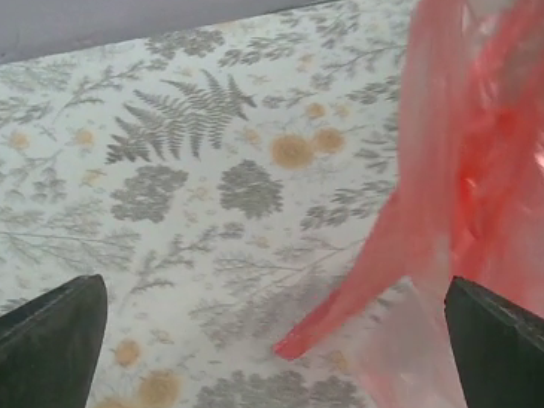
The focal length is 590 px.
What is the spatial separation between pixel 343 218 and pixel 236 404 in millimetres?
191

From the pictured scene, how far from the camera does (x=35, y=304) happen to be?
121 mm

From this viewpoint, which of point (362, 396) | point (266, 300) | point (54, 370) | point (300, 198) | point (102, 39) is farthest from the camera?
point (102, 39)

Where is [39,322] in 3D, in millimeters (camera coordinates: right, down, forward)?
(-44, 23, 111)

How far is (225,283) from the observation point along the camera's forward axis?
0.489 m

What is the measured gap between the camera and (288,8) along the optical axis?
26.69 inches

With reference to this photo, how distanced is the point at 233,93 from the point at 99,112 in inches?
5.19

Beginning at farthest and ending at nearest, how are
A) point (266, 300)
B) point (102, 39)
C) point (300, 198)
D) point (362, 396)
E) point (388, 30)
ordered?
point (388, 30) → point (102, 39) → point (300, 198) → point (266, 300) → point (362, 396)

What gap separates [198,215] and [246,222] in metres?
0.043

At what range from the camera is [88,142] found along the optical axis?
54.4 cm

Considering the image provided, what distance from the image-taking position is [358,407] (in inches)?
17.69

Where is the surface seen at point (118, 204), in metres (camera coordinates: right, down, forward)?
(-0.134, 0.001, 0.515)

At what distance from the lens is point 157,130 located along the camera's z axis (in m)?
0.559

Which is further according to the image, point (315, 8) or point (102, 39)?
point (315, 8)

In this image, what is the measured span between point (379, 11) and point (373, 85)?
0.116 metres

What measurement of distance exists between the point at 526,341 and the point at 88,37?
58.6cm

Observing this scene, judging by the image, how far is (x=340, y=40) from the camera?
2.121 feet

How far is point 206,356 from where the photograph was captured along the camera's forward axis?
0.457 m

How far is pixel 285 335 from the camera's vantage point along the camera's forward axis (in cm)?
46.6

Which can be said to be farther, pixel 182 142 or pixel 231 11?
pixel 231 11

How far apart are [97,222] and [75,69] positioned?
6.93 inches

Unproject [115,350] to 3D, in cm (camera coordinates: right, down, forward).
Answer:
(-12.1, 11.4, 45.1)
